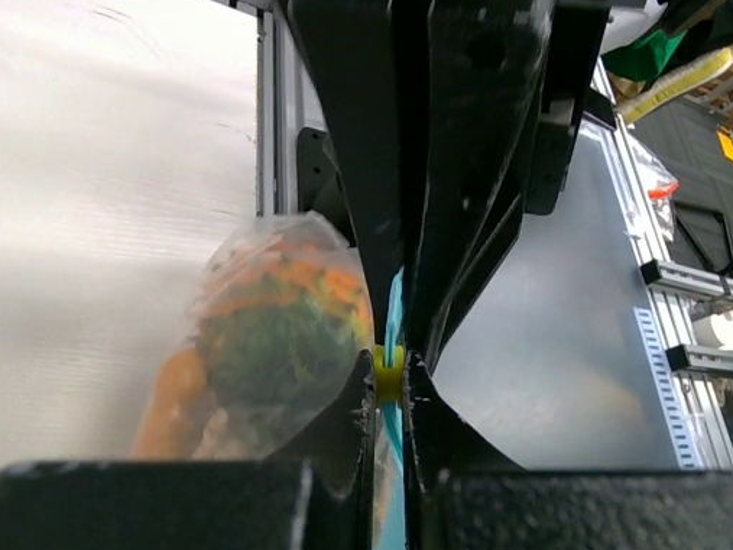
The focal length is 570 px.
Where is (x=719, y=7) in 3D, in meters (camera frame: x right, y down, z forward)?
(0.899, -0.680, 1.405)

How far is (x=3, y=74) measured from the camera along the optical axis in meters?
0.439

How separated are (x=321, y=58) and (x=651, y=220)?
0.828 m

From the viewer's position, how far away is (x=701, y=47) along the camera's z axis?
4.904 feet

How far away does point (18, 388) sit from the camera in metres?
0.349

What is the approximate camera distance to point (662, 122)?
3049mm

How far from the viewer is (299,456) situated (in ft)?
0.274

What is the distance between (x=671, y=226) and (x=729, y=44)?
0.754m

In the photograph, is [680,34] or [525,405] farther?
[680,34]

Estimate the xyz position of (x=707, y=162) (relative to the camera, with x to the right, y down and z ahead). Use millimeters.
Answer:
(1936, -637, 3107)

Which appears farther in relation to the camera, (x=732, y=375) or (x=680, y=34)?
(x=680, y=34)

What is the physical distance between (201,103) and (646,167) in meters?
0.919

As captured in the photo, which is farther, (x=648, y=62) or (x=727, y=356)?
(x=648, y=62)

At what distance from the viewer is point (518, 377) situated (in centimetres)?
55.4

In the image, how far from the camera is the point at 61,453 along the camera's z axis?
0.344 metres

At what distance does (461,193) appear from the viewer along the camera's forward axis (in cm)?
13.5

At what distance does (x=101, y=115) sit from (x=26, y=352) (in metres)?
0.203
